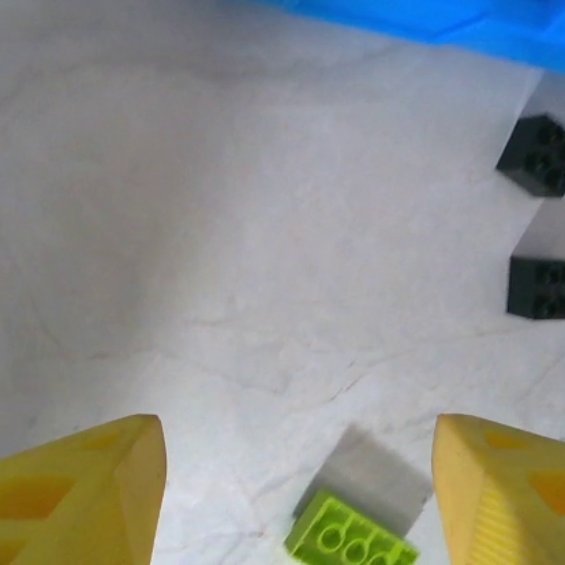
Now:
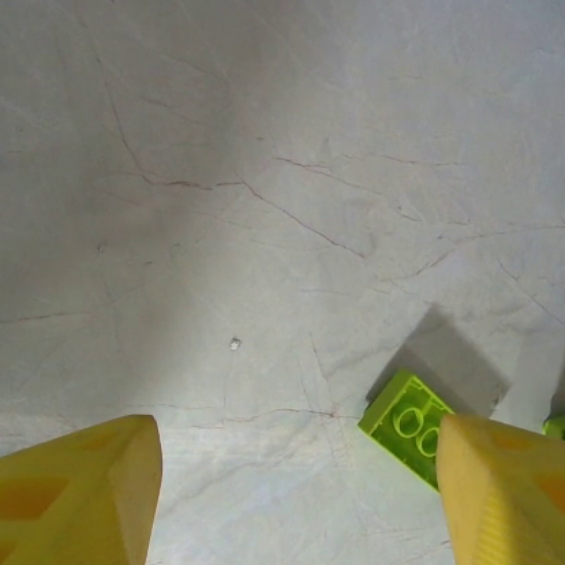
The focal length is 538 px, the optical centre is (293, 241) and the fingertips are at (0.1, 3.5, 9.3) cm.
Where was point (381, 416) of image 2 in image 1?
[302, 536]
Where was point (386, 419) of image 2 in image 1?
[309, 537]
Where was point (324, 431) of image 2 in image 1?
[255, 549]
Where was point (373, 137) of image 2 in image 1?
[277, 286]
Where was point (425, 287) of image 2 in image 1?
[341, 410]
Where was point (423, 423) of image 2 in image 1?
[346, 537]
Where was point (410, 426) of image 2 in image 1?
[334, 540]
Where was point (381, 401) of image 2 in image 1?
[305, 519]
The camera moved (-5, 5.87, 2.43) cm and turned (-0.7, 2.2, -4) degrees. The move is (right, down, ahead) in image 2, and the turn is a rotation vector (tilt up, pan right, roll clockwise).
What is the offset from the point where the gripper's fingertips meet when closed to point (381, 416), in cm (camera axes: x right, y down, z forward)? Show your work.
In image 1: (302, 536)
Lens distortion: small
With the camera's turn undone = (302, 536) rotated by (0.7, -2.2, 4) degrees = (261, 527)
Parallax in x = 261 − 381 = -120 px
Pixels from centre = 261 − 293 = -32 px
Depth = (focal length × move right − pixels from centre × move ahead) / parallax = (538 × (-5) − (-32) × 2.43) / (-120) = (-2690 − (-77.76)) / (-120) = -2612.24 / (-120) = 21.8 cm
Right of the camera = (x − centre x) × depth / focal length = (381 − 293) × 21.8 / 538 = 3.6 cm
Down from the camera = (y − centre y) × depth / focal length = (416 − 241) × 21.8 / 538 = 7.1 cm
Offset = (right, down, depth) − fingertips = (3.6, 7.1, 21.8) − (0.1, 3.5, 9.3) = (3.5, 3.6, 12.5) cm
Between the fingers? no
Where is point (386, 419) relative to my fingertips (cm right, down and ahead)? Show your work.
In image 1: (309, 537)
Lens distortion: small
With the camera's turn undone = (309, 537) rotated by (0.7, -2.2, 4) degrees = (268, 528)
Parallax in x = 268 − 386 = -118 px
Pixels from centre = 268 − 293 = -25 px
Depth = (focal length × move right − pixels from centre × move ahead) / parallax = (538 × (-5) − (-25) × 2.43) / (-118) = (-2690 − (-60.75)) / (-118) = -2629.25 / (-118) = 22.3 cm
Right of the camera = (x − centre x) × depth / focal length = (386 − 293) × 22.3 / 538 = 3.9 cm
Down from the camera = (y − centre y) × depth / focal length = (419 − 241) × 22.3 / 538 = 7.4 cm
Offset = (right, down, depth) − fingertips = (3.9, 7.4, 22.3) − (0.1, 3.5, 9.3) = (3.8, 3.9, 13.0) cm
Between the fingers? no
